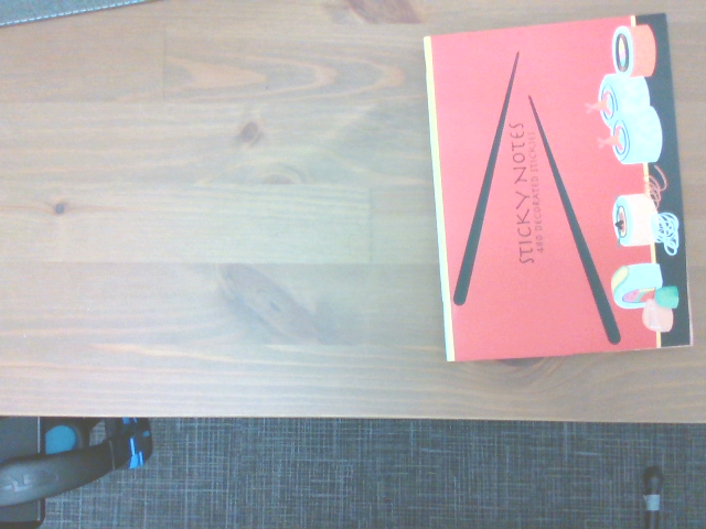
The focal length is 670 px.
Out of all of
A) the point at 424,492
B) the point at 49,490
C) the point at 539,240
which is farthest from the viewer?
the point at 424,492

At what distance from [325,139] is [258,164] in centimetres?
4.1

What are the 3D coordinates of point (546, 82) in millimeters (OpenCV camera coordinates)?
(104, -96, 366)

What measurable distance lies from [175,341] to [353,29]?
0.202 m

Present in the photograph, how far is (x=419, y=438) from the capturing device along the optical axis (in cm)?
101.0

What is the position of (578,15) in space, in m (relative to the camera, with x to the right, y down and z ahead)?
(0.124, -0.135, 0.375)

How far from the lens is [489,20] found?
0.379 meters

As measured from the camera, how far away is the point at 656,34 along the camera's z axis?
1.181 feet

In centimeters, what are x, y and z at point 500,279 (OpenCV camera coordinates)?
(7.9, 1.1, 36.2)

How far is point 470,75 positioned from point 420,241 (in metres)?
0.095

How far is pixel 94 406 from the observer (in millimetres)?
374

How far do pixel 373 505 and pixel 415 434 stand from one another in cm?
12.1

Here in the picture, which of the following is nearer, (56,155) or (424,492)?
(56,155)

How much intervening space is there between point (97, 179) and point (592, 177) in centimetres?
27.4

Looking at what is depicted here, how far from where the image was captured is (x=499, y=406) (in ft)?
1.197

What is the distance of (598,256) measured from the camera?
1.183 feet

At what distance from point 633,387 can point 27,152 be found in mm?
361

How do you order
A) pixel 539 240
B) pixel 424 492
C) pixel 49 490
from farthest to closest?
pixel 424 492, pixel 49 490, pixel 539 240

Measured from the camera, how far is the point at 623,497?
1.003m

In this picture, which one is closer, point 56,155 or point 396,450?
point 56,155

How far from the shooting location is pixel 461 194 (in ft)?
1.201

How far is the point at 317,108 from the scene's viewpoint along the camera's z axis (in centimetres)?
38.0

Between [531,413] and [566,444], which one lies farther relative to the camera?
[566,444]
